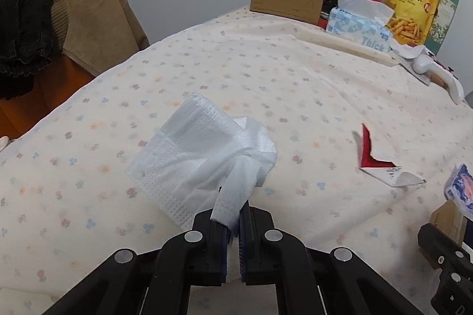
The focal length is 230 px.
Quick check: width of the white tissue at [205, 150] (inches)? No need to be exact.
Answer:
2 inches
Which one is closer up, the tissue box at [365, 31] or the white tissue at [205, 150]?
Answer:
The white tissue
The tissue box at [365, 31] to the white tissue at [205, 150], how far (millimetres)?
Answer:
424 millimetres
